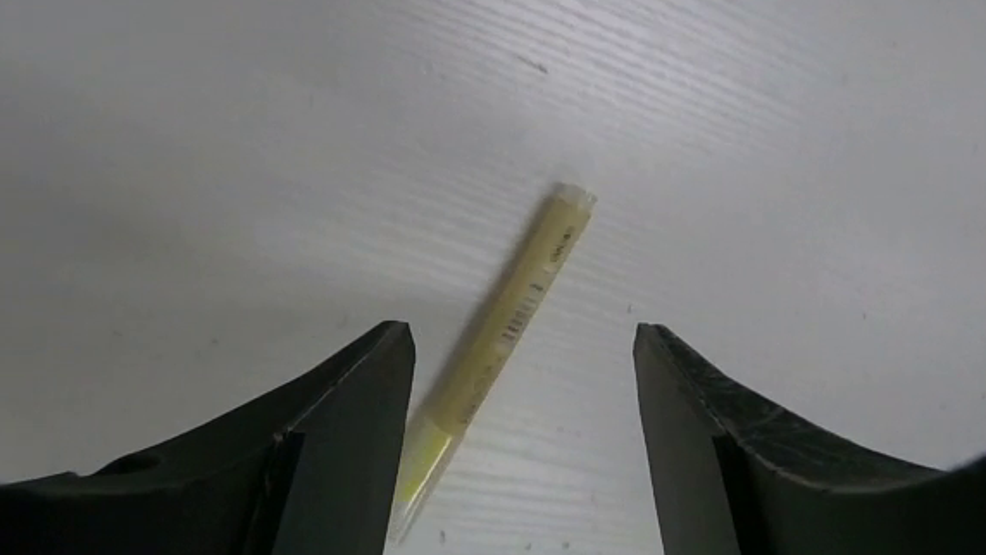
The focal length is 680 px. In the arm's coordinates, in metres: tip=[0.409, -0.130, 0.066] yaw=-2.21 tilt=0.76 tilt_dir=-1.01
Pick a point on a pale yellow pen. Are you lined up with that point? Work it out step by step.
Pale yellow pen: at (433, 435)
Where the gripper would land if it went straight down: (470, 286)
Gap right in the picture ≈ -0.012 m
Gap up in the picture ≈ -0.045 m
Picture right, in the arm's axes = (cos(yaw), sin(yaw)) = (cos(-2.21), sin(-2.21)) = (-0.597, -0.803)
Picture up, in the arm's axes = (-sin(yaw), cos(yaw)) = (0.803, -0.597)
Move = gap right × picture right + gap up × picture up = -0.012 × (-0.597, -0.803) + (-0.045) × (0.803, -0.597) = (-0.029, 0.037) m
Target = tip + move = (0.409, -0.130) + (-0.029, 0.037) = (0.380, -0.093) m
Distance to move = √((-0.029)² + 0.037²) = 0.047 m
Lined up (within 0.02 m)? 0.047 ≥ 0.02, so no
